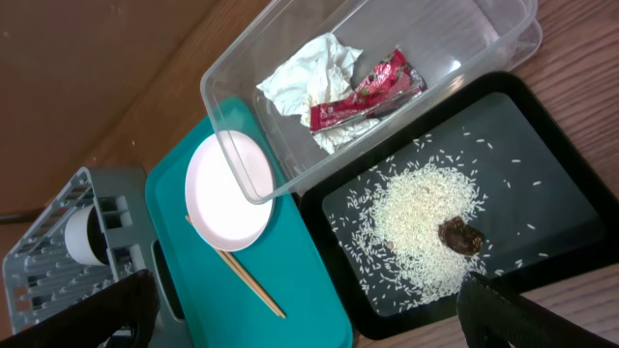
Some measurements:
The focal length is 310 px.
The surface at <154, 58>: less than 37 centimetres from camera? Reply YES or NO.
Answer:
NO
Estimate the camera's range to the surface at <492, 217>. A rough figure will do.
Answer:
31 centimetres
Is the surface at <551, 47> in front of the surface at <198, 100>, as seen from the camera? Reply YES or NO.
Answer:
YES
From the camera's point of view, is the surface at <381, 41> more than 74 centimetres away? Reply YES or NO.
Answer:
NO
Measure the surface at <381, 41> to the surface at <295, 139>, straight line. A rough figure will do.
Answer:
17 centimetres
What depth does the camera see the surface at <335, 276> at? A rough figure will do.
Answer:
40 centimetres
